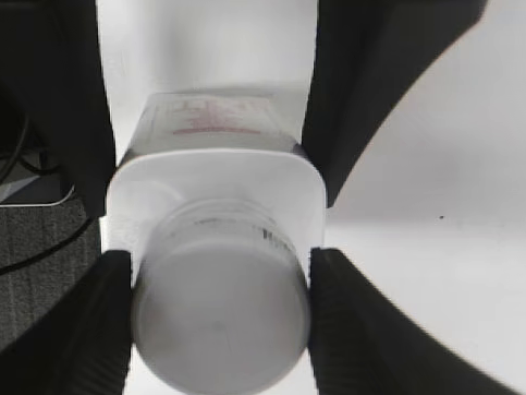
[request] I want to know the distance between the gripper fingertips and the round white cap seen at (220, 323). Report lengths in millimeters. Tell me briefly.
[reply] Measured from the fingertips, the round white cap seen at (220, 323) is 9 mm away.
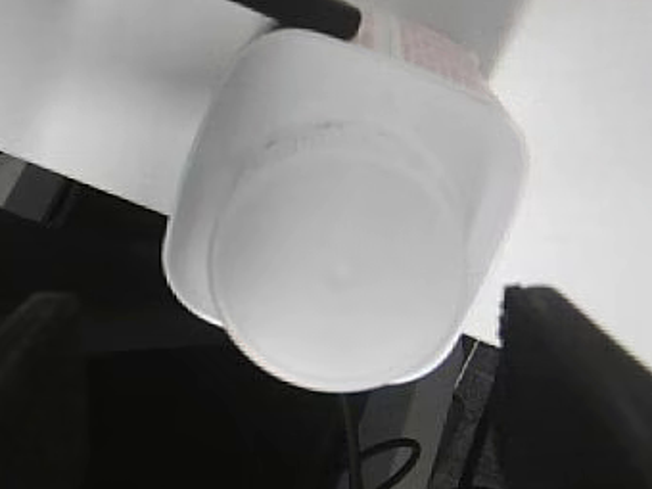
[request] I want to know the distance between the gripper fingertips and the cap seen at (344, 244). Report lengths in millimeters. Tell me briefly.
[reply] Measured from the fingertips, the cap seen at (344, 244) is 24 mm away.
